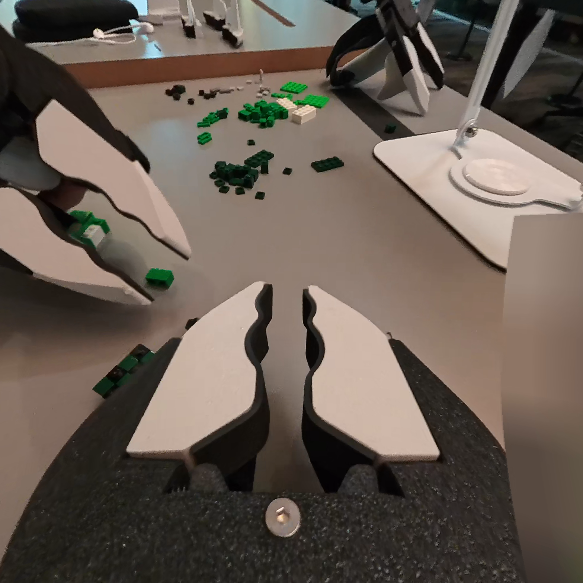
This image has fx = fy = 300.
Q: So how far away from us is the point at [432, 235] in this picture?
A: roughly 10.4 in
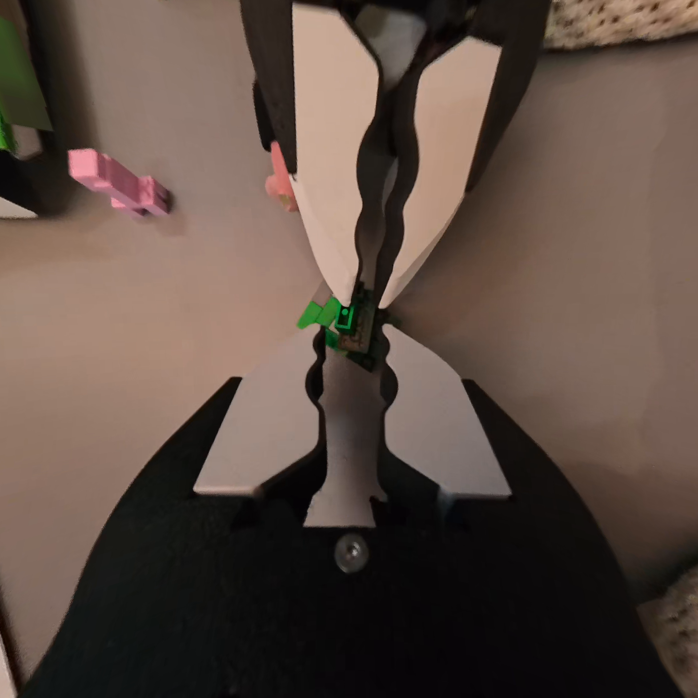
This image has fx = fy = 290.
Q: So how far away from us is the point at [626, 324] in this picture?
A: roughly 6.5 in
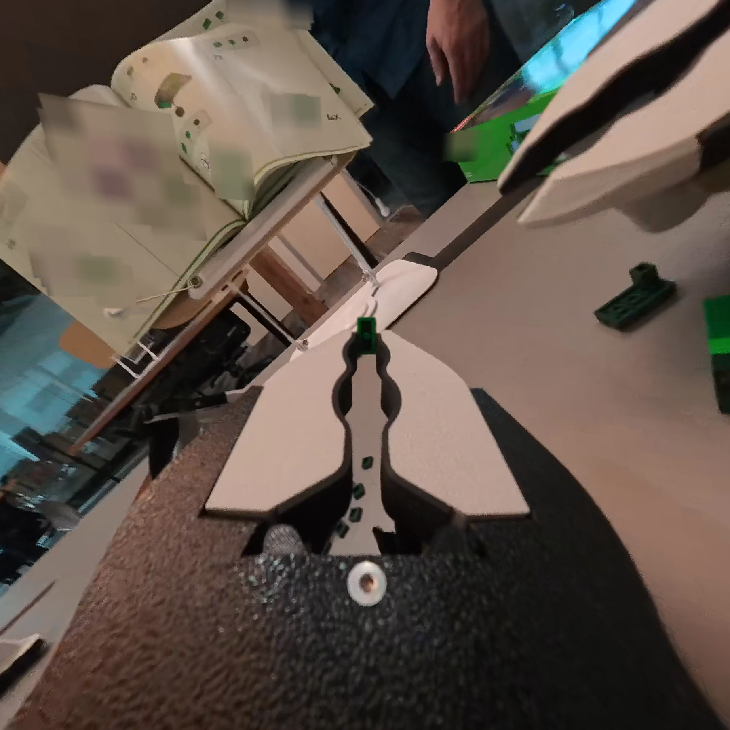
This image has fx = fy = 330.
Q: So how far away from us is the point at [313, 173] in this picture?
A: roughly 13.2 in
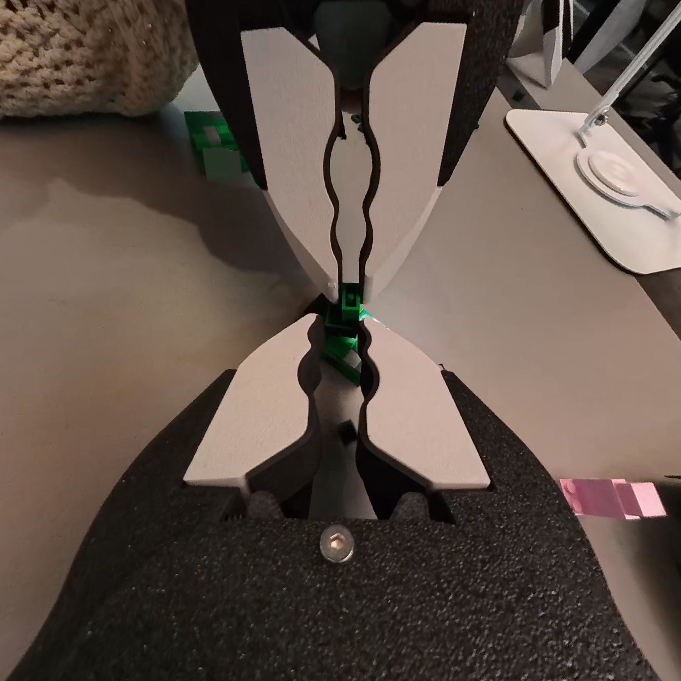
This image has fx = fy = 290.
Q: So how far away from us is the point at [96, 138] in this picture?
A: roughly 7.6 in
